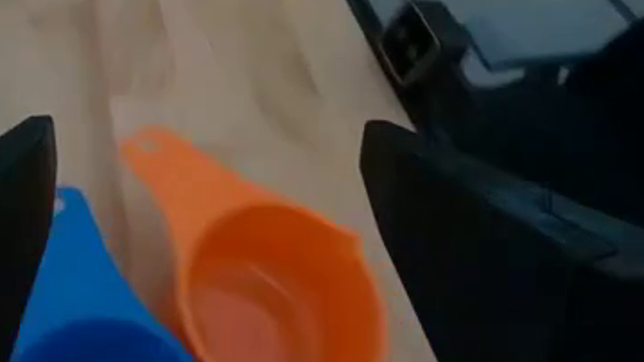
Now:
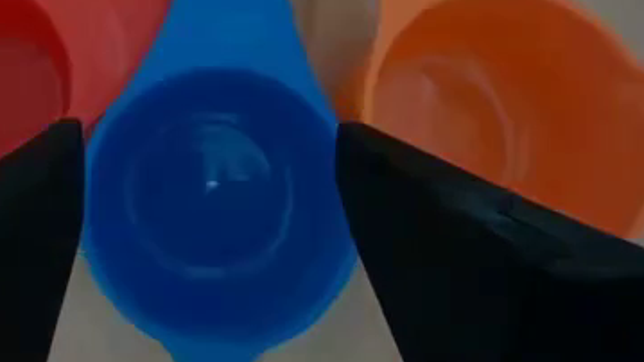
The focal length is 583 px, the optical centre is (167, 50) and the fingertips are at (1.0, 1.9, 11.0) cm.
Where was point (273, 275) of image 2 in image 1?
out of view
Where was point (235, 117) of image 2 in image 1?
[100, 360]
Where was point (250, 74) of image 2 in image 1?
[97, 322]
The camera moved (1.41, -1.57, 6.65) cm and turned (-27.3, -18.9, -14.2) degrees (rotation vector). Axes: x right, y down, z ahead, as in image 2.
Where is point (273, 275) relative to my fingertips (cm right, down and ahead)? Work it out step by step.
In image 1: out of view, so can't triangulate
Depth ≈ 17.1 cm
Right of the camera = (x - centre x) × depth / focal length = (273 - 167) × 17.1 / 583 = 3.1 cm
Down from the camera = (y - centre y) × depth / focal length = (275 - 50) × 17.1 / 583 = 6.6 cm
Offset = (right, down, depth) - fingertips = (3.1, 6.6, 17.1) - (1.0, 1.9, 11.0) = (2.1, 4.7, 6.1) cm
Would closing now pinch that exact spot? no
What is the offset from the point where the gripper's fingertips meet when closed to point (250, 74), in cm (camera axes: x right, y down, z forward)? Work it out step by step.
In image 1: (97, 322)
Lens distortion: small
Corrected for the turn = (97, 322) rotated by (27.3, 18.9, 14.2) degrees = (264, 28)
Disparity in y = 28 - 74 = -46 px
Pixels from centre = 28 - 50 = -22 px
Depth = (focal length × move down - pixels from centre × move ahead) / disparity = (583 × (-1.57) - (-22) × 6.65) / (-46) = (-915.31 - (-146.3)) / (-46) = -769.01 / (-46) = 16.7 cm
Right of the camera = (x - centre x) × depth / focal length = (250 - 167) × 16.7 / 583 = 2.4 cm
Down from the camera = (y - centre y) × depth / focal length = (74 - 50) × 16.7 / 583 = 0.7 cm
Offset = (right, down, depth) - fingertips = (2.4, 0.7, 16.7) - (1.0, 1.9, 11.0) = (1.4, -1.2, 5.7) cm
Would closing now pinch that exact spot? no
